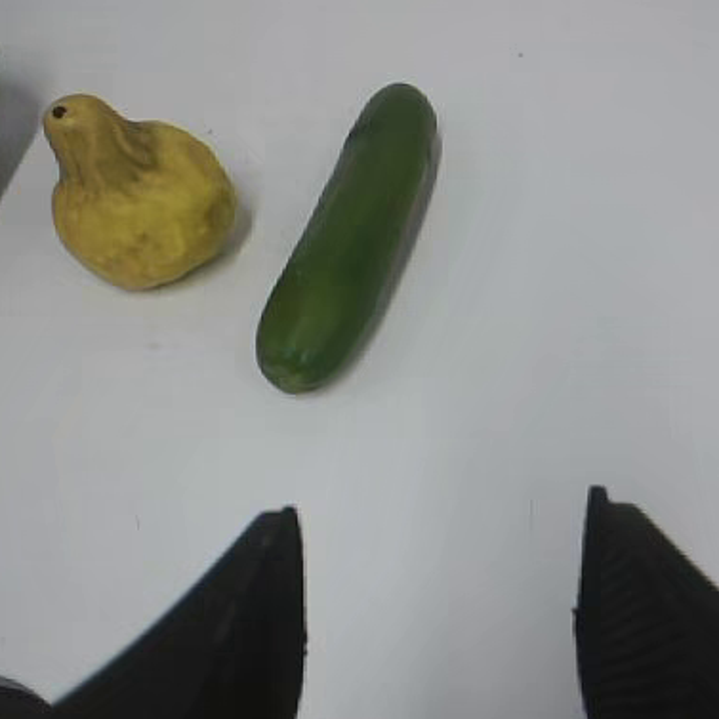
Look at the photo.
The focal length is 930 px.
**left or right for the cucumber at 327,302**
left

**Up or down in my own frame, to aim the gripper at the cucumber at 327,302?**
down

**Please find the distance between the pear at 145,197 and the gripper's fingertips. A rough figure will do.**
~12 inches

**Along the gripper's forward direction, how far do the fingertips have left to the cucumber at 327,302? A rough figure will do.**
~10 inches

